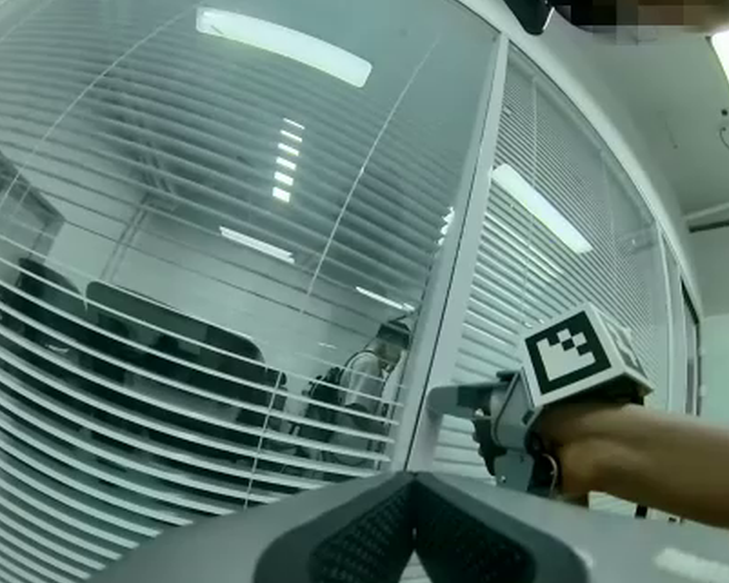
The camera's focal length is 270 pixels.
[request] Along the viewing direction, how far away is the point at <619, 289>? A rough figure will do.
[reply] ~0.61 m.
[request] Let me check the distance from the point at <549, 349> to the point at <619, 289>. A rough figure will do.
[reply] ~0.76 m.
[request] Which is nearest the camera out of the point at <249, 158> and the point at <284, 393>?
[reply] The point at <284, 393>.
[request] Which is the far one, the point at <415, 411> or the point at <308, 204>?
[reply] The point at <308, 204>.
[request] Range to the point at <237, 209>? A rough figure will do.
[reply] ~0.31 m.
